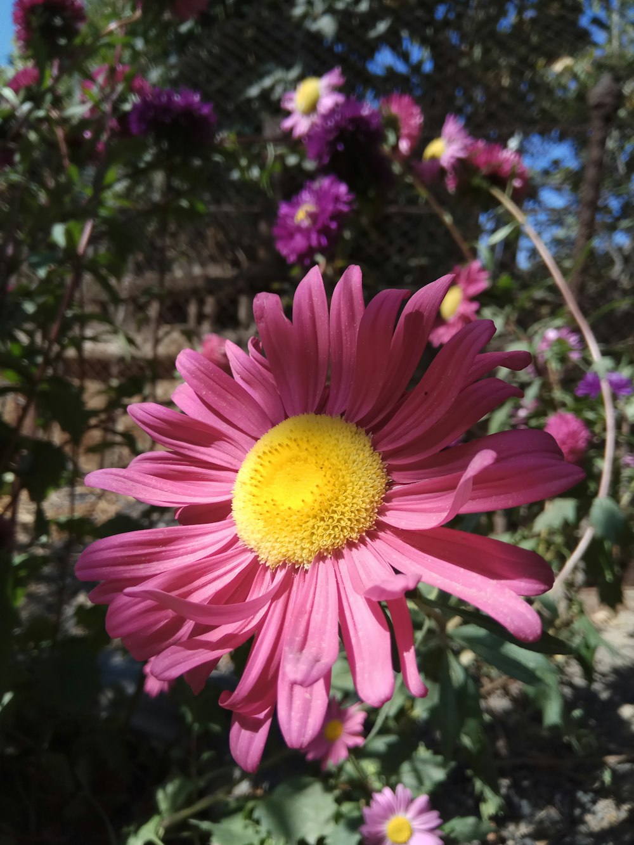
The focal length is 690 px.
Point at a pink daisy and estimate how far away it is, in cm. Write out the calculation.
Location: (321, 504)
Opposite edges: (155, 666), (493, 331)
Size in the image = sqrt((493 - 155)**2 + (666 - 331)**2) = 476 px
Actual size ~ 6.1 cm
Depth = focal length * actual size / size in the image = 690 * 6.1 / 476 = 8.8 cm
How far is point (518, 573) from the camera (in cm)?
7.3
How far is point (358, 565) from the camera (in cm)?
8.7
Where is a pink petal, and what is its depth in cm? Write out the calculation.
Location: (461, 583)
Opposite edges: (382, 535), (541, 631)
Size in the image = sqrt((541 - 382)**2 + (631 - 535)**2) = 186 px
Actual size ~ 2.0 cm
Depth = focal length * actual size / size in the image = 690 * 2.0 / 186 = 7.4 cm
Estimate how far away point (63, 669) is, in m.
0.154
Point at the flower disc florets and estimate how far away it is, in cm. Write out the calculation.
Location: (307, 490)
Opposite edges: (246, 544), (366, 436)
Size in the image = sqrt((366 - 246)**2 + (544 - 436)**2) = 161 px
Actual size ~ 2.2 cm
Depth = focal length * actual size / size in the image = 690 * 2.2 / 161 = 9.4 cm
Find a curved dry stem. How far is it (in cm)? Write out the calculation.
Location: (593, 355)
Opposite edges: (499, 189), (560, 591)
Size in the image = sqrt((560 - 499)**2 + (591 - 189)**2) = 407 px
Actual size ~ 9.3 cm
Depth = focal length * actual size / size in the image = 690 * 9.3 / 407 = 15.8 cm
